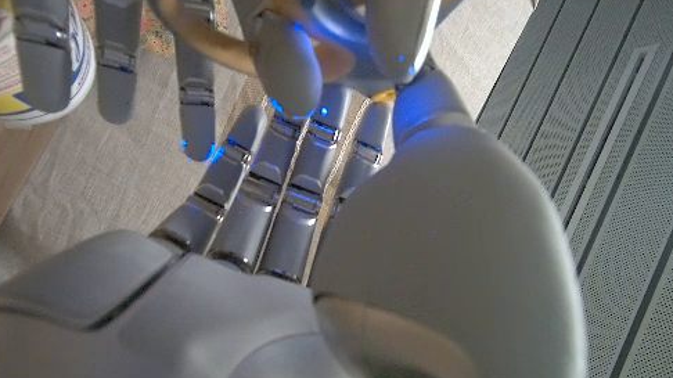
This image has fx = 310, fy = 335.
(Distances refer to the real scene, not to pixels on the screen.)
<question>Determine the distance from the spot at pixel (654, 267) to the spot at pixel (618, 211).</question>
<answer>8.6 in</answer>
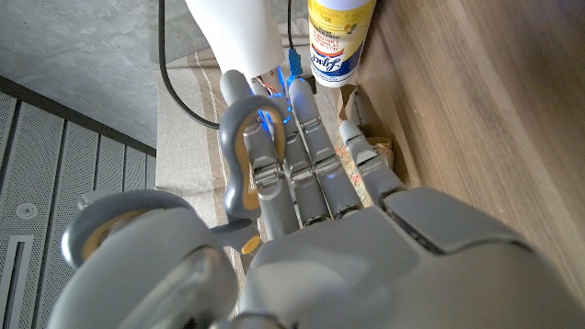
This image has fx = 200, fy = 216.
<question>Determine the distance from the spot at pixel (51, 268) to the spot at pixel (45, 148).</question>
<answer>23.4 in</answer>
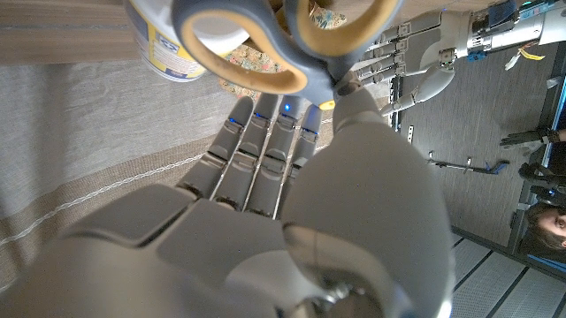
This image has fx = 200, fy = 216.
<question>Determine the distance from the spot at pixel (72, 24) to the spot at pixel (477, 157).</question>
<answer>92.6 in</answer>
